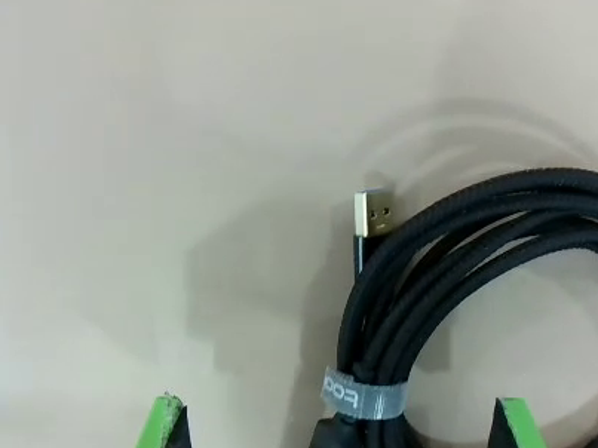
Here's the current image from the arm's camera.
pixel column 340, row 3 depth from viewpoint = 15 centimeters
depth of pixel column 437, row 395 = 17 centimeters
pixel column 205, row 119 distance to camera = 16 centimeters
pixel column 407, row 337 depth (from camera) = 15 centimeters
